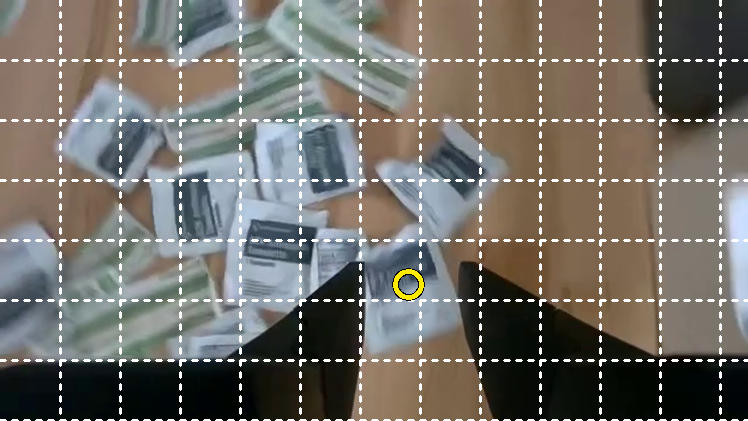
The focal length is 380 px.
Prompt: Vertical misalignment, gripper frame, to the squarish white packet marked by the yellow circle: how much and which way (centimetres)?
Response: 4.7 centimeters down

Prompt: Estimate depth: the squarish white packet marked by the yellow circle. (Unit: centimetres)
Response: about 19.3 centimeters

